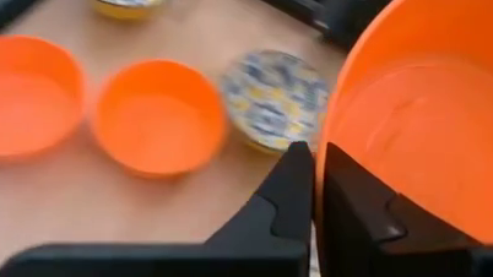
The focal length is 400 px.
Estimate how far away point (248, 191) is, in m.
0.40
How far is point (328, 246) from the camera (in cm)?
8.3
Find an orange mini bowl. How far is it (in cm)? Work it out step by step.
Position in the image: (161, 121)
Edge pixels: (107, 82), (213, 155)
Apparent size = √((213 − 107)² + (155 − 82)²) = 129 px
Real size ≈ 12.1 cm
Depth = focal length × real size ÷ apparent size = 400 × 12.1 ÷ 129 = 37.5 cm
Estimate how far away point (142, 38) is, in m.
0.46
